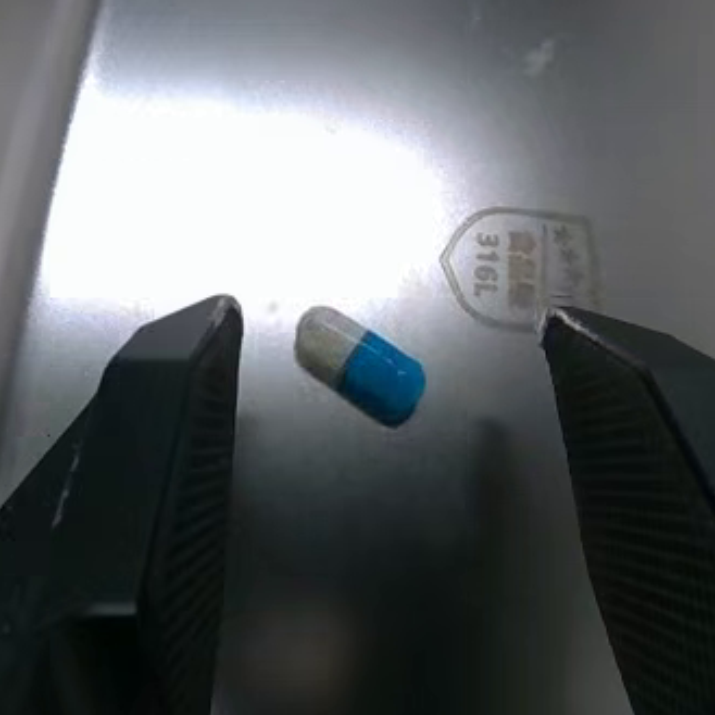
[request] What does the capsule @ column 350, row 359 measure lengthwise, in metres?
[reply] Around 0.019 meters.
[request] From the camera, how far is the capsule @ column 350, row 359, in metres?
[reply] Around 0.113 meters.
